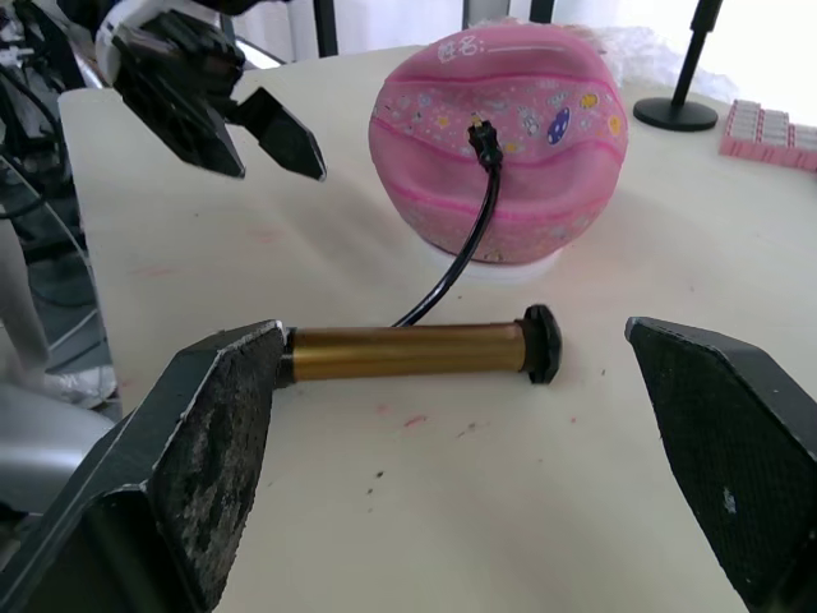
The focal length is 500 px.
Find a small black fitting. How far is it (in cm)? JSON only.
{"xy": [540, 328], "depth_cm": 28.6}
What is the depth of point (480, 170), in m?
0.341
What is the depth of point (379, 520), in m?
0.230
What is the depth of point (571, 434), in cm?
26.5
